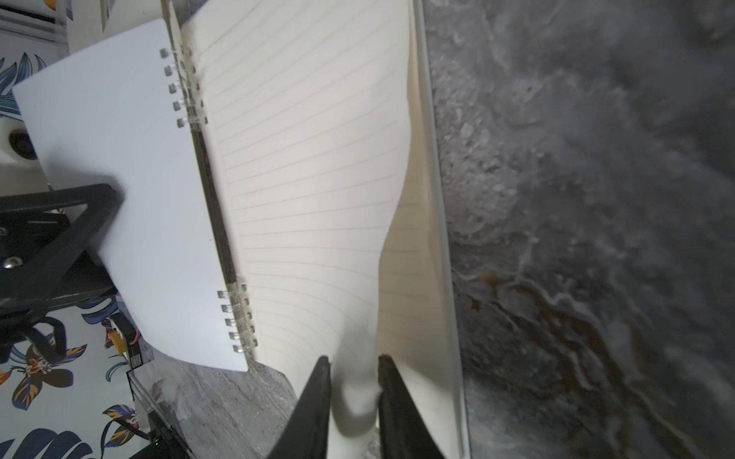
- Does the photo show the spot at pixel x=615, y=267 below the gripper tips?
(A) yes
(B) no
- (B)
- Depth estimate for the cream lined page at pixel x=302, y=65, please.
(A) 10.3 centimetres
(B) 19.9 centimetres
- (A)
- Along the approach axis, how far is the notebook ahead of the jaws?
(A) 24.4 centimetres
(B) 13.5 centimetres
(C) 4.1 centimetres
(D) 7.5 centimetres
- (D)
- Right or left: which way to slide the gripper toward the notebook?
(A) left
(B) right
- (A)
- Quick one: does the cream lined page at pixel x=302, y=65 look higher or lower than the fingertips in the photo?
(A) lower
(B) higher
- (B)
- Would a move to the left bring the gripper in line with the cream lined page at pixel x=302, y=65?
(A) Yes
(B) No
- (A)
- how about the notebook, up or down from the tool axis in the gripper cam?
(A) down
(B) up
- (B)
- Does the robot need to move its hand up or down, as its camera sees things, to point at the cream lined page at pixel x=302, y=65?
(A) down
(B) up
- (B)
